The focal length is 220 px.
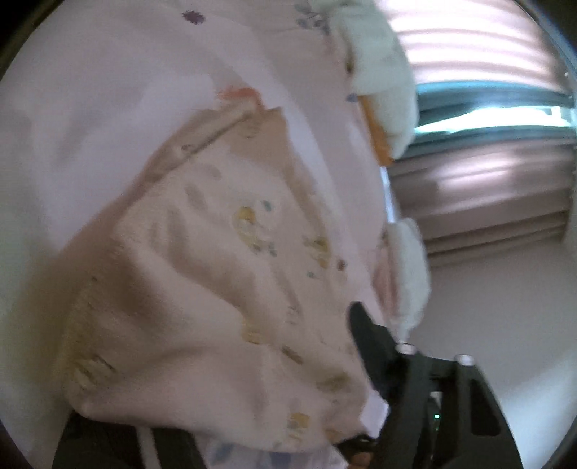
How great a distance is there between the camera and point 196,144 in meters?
0.107

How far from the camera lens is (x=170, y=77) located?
8.9 cm

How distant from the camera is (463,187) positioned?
3.267 feet

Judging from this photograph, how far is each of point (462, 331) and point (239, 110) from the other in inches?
57.34

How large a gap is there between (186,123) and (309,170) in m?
0.179

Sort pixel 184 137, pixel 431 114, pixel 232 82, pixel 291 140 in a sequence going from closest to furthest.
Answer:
pixel 184 137, pixel 232 82, pixel 291 140, pixel 431 114

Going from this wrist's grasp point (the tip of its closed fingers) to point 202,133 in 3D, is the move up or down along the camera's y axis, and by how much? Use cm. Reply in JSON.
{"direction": "up", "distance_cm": 10.1}

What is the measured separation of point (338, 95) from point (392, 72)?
13.7 centimetres

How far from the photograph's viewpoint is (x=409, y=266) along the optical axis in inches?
18.30

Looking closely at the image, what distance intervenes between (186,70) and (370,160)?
389 millimetres

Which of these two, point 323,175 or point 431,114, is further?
point 431,114

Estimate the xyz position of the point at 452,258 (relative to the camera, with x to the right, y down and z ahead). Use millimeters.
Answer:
(1142, 76, 1257)

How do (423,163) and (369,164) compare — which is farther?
(423,163)

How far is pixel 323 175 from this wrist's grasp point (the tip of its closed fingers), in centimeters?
23.2

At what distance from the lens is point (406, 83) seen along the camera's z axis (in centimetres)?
32.8

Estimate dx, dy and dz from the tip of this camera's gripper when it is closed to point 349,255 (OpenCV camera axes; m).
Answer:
(0.100, -0.022, 0.224)

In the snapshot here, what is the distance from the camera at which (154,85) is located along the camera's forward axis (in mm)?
79

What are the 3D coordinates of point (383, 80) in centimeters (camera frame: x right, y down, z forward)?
(18.4, -32.1, 31.3)

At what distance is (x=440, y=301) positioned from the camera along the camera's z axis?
3.861 feet

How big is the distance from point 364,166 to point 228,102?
313 mm

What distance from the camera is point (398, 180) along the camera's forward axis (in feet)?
3.545

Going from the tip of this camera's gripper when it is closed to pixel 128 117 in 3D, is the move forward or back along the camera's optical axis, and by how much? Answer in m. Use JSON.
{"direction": "back", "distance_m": 0.063}

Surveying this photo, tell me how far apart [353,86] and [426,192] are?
1.020m

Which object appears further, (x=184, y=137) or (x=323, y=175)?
(x=323, y=175)

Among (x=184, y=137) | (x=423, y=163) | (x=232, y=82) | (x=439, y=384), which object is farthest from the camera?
(x=423, y=163)

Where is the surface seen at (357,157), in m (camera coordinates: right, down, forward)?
(0.126, -0.163, 0.367)

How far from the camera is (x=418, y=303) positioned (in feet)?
1.584
